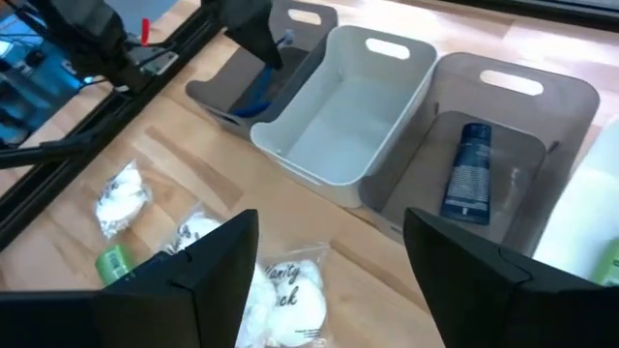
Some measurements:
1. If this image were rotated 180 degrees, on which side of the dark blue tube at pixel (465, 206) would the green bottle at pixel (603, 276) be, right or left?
left
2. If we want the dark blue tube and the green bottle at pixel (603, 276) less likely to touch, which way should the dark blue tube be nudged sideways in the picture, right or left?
left
